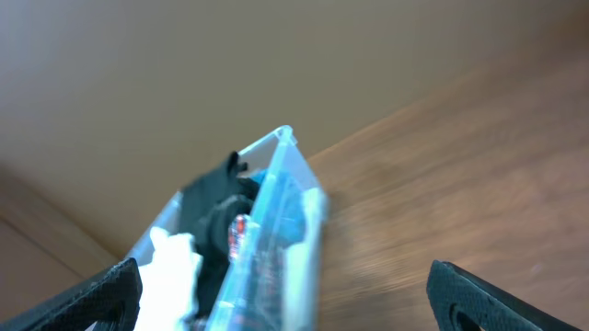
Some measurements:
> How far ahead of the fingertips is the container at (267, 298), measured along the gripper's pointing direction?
~0.118m
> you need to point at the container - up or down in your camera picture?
down
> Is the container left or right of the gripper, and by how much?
left: 0.022m
